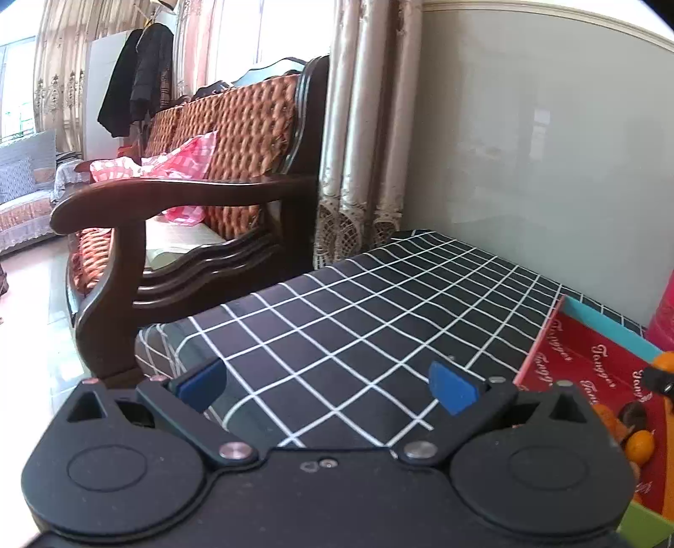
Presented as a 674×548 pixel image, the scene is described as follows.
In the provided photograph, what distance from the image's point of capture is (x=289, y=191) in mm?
670

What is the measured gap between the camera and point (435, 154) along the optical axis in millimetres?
599

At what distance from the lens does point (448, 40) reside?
48.3cm

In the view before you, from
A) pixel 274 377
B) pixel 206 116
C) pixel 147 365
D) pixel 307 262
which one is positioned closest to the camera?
pixel 274 377

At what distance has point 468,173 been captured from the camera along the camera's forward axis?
0.56 m

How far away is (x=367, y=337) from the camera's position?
0.949 ft

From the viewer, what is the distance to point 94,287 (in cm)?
49.4

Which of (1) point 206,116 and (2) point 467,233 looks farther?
(1) point 206,116

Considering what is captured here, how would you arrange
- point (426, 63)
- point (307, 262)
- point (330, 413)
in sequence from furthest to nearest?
1. point (307, 262)
2. point (426, 63)
3. point (330, 413)

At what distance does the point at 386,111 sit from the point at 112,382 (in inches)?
31.08

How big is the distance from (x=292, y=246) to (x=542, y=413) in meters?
0.71

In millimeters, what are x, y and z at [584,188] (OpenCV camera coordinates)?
(447, -168, 396)

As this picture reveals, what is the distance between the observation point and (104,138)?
1.91 meters

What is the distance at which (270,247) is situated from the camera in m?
0.73

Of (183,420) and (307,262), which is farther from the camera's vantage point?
(307,262)

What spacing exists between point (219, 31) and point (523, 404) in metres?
1.94

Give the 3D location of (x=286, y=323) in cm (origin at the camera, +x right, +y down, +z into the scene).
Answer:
(-4.2, 3.7, 29.9)

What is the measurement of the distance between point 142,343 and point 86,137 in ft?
9.27

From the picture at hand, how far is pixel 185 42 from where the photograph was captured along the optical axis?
1.26m

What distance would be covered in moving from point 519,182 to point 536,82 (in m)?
0.21

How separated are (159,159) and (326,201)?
851 millimetres

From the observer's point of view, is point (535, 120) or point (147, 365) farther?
point (535, 120)

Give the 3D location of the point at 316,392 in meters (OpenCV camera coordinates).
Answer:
(-0.010, 0.080, 0.224)
